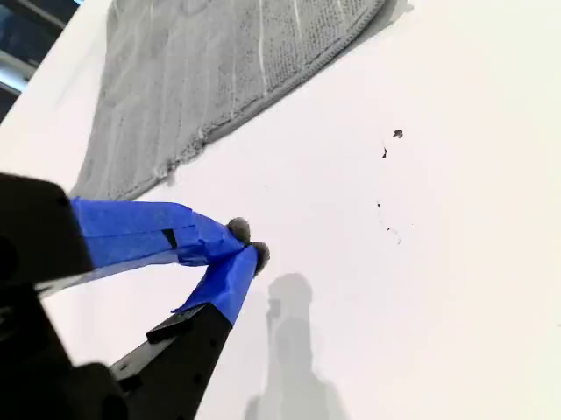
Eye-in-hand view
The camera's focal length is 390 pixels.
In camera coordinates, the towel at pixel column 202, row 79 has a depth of 23.7 cm.
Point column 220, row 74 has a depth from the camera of 22.6 cm.
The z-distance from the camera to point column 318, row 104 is 17.2 cm.
